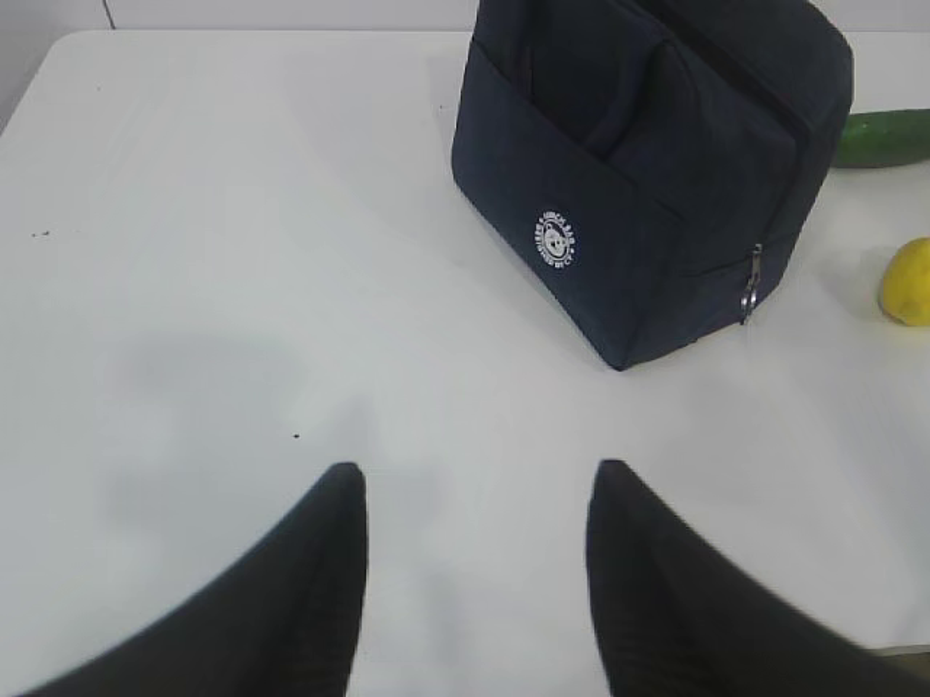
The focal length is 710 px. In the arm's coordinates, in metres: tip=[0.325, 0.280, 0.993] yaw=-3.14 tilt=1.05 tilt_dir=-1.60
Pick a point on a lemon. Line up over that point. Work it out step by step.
Lemon: at (908, 280)
Where the gripper would land: below the image
Error right in the image ≈ 0.291 m
Error up in the image ≈ 0.269 m
Image right, in the arm's axes = (cos(yaw), sin(yaw)) = (cos(-3.14), sin(-3.14)) = (-1.000, -0.002)
Image up, in the arm's axes = (-sin(yaw), cos(yaw)) = (0.002, -1.000)
Move = error right × image right + error up × image up = 0.291 × (-1.000, -0.002) + 0.269 × (0.002, -1.000) = (-0.290, -0.270) m
New position = tip + move = (0.325, 0.280) + (-0.290, -0.270) = (0.035, 0.010) m
Distance to move = √((-0.290)² + (-0.270)²) = 0.396 m
Already lined up (within 0.02 m)? 0.396 ≥ 0.02, so no
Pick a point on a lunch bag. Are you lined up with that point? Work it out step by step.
Lunch bag: at (640, 174)
Where the gripper would land: below the image
Error right in the image ≈ 0.090 m
Error up in the image ≈ 0.243 m
Image right, in the arm's axes = (cos(yaw), sin(yaw)) = (cos(-3.14), sin(-3.14)) = (-1.000, -0.002)
Image up, in the arm's axes = (-sin(yaw), cos(yaw)) = (0.002, -1.000)
Move = error right × image right + error up × image up = 0.090 × (-1.000, -0.002) + 0.243 × (0.002, -1.000) = (-0.090, -0.243) m
New position = tip + move = (0.325, 0.280) + (-0.090, -0.243) = (0.235, 0.037) m
Distance to move = √((-0.090)² + (-0.243)²) = 0.259 m
Lined up (within 0.02 m)? 0.259 ≥ 0.02, so no
